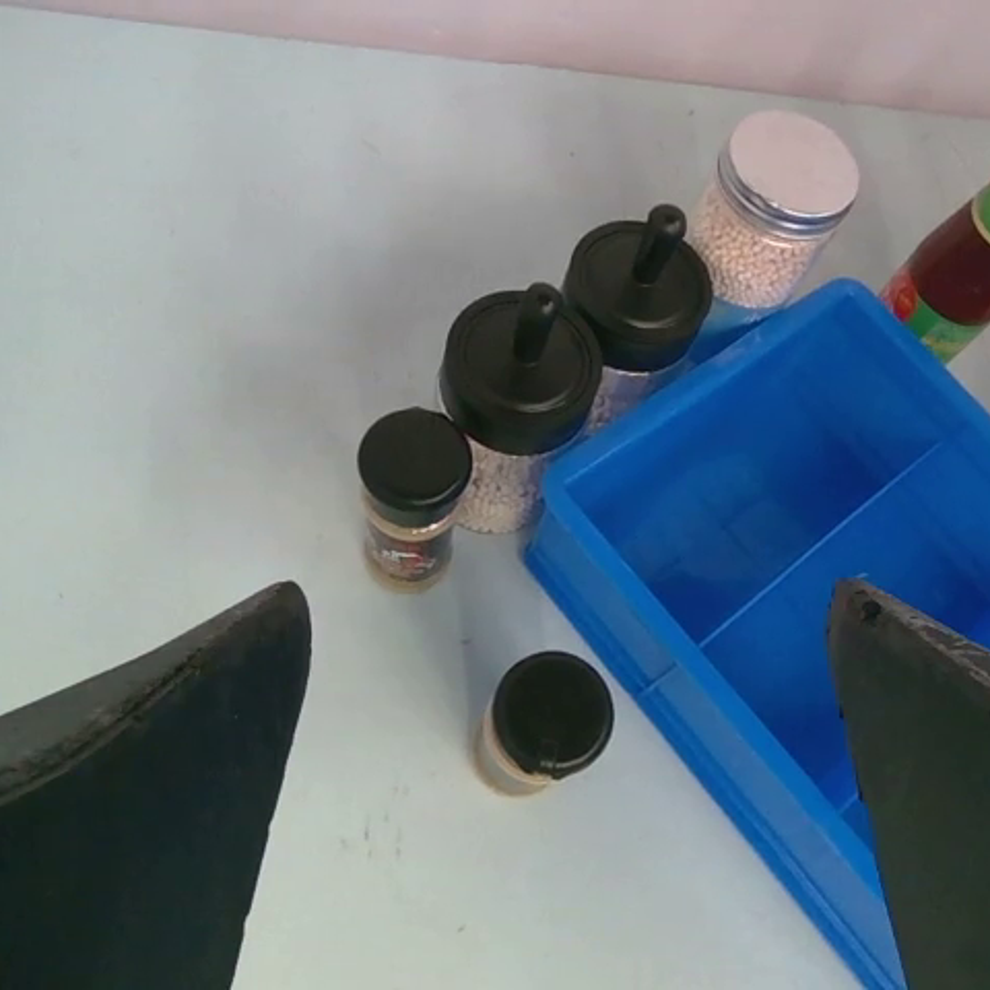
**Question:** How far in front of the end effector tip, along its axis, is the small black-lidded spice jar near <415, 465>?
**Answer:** 13.1 centimeters

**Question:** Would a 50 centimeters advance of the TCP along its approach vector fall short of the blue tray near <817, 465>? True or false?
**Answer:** False

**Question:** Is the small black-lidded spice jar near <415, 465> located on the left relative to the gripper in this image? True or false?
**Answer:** True

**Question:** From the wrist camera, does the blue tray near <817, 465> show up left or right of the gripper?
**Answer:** Right

